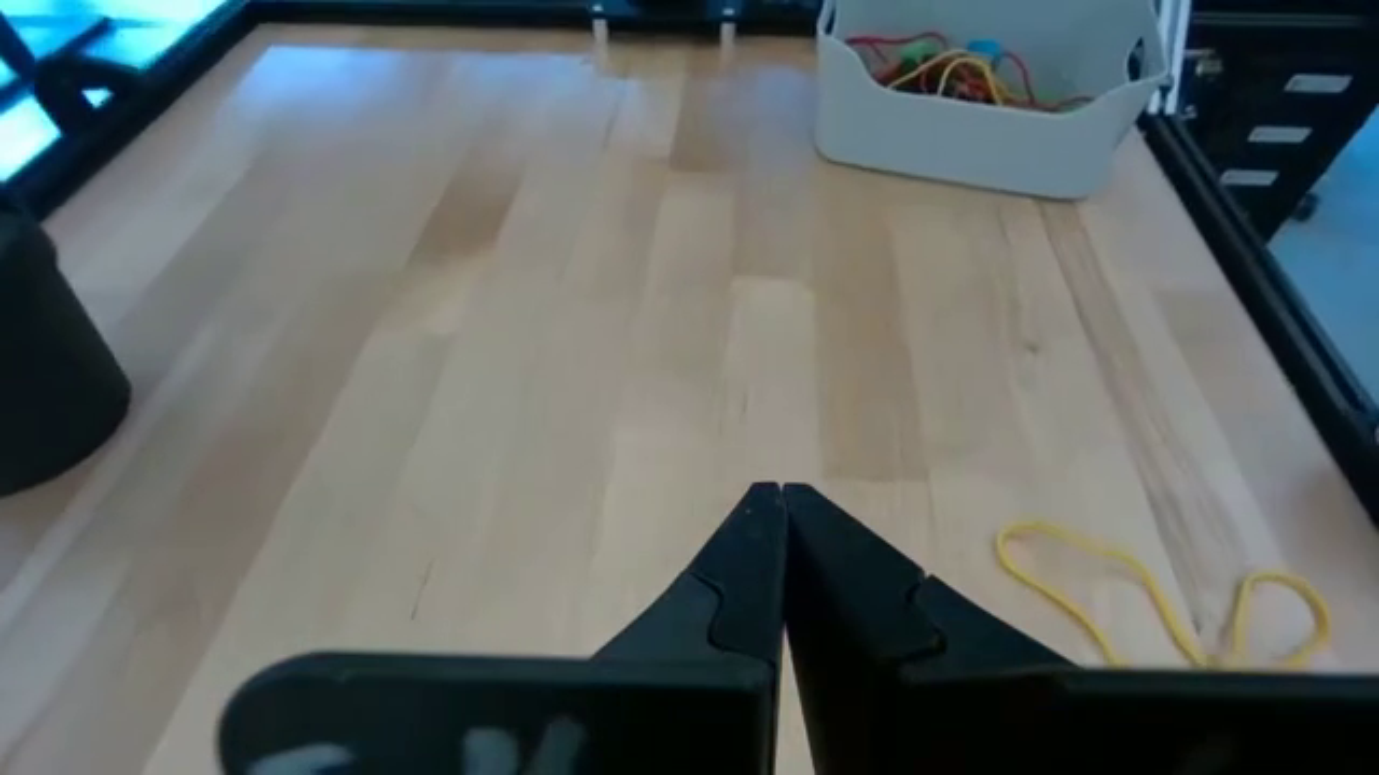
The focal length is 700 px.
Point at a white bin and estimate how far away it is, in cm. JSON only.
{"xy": [1013, 149], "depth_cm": 41.6}
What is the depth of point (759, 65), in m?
0.551
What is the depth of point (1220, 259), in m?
0.412
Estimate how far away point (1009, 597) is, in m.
0.274
